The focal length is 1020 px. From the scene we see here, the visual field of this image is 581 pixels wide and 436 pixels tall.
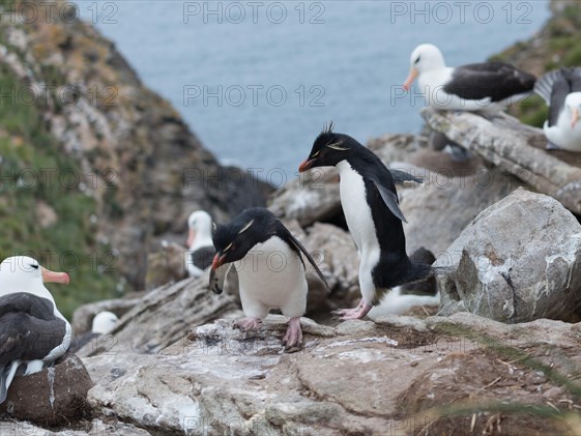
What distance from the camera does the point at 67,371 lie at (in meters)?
8.22

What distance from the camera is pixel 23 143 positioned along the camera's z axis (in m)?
25.8

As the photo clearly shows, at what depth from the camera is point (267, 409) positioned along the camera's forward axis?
6.91 meters

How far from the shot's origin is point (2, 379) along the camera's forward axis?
26.2 ft

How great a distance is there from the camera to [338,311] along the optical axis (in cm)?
1040

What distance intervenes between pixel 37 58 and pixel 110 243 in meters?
7.93

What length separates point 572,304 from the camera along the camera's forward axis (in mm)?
9014

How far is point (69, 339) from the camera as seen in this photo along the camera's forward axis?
8825mm

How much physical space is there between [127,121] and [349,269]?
1742 cm

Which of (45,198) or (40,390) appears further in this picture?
(45,198)

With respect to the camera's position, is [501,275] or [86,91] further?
[86,91]

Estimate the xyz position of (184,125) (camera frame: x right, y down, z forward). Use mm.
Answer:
(-3325, -2901, 31982)

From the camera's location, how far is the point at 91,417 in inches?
320

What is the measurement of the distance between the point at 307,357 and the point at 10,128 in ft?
65.9

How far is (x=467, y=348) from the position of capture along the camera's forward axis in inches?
284

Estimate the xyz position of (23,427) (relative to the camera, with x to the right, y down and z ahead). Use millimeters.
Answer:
(-2046, 1602, 7774)

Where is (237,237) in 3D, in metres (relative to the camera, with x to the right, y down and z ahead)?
(-0.44, 0.16, 8.50)

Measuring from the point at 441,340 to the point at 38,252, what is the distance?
54.4 ft

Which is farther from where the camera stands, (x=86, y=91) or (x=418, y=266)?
(x=86, y=91)

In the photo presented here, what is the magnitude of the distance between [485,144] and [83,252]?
46.8ft

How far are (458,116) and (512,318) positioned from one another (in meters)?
5.13

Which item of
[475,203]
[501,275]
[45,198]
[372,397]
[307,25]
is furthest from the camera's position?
[307,25]

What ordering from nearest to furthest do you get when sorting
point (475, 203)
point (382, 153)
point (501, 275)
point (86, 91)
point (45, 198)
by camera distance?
point (501, 275)
point (475, 203)
point (382, 153)
point (45, 198)
point (86, 91)
